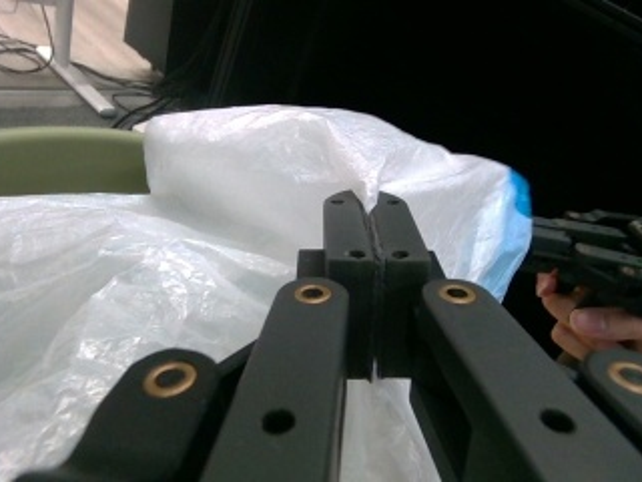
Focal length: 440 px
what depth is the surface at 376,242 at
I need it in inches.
Roughly 3.9 in from the viewpoint.
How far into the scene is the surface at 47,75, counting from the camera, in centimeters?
Looks like 173.3 cm.
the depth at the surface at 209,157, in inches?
Roughly 6.7 in.
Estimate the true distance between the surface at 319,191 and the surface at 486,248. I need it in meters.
Somewhere around 0.063 m.
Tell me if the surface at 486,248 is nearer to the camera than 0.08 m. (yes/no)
no
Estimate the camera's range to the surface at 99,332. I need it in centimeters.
The surface at 99,332 sits about 12.4 cm away.
